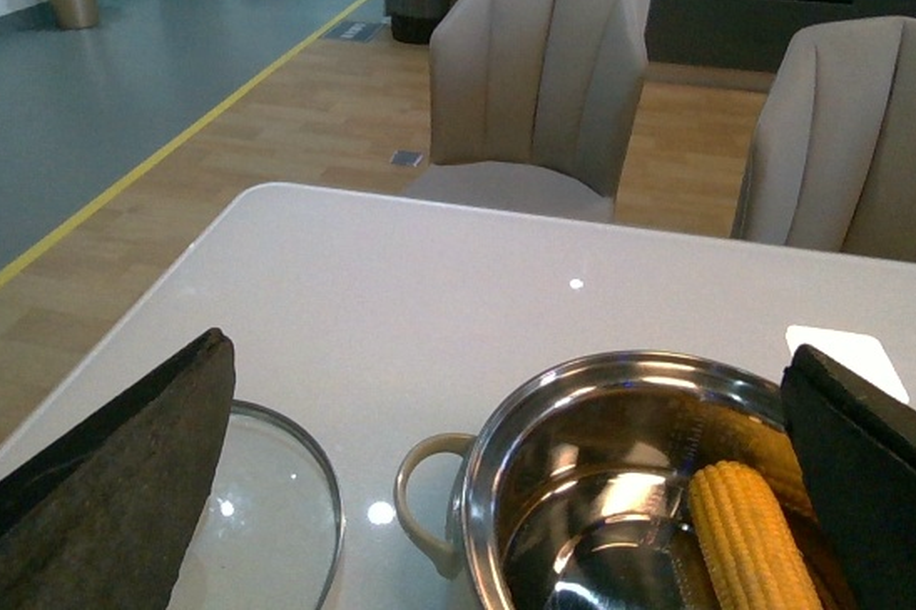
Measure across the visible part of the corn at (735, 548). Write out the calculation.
Physical span ~ 5.0 cm
Edge pixels: (705, 561), (788, 528)
Span in the image = sqrt((788 - 705)**2 + (561 - 528)**2) = 89 px
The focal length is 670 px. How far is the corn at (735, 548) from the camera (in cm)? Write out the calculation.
Depth = focal length * physical span / span in the image = 670 * 5.0 / 89 = 37.6 cm
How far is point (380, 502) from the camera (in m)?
0.478
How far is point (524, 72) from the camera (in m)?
1.506
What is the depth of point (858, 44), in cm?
107.9
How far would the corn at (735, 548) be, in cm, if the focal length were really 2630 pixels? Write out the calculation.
Depth = focal length * physical span / span in the image = 2630 * 5.0 / 89 = 147.8 cm
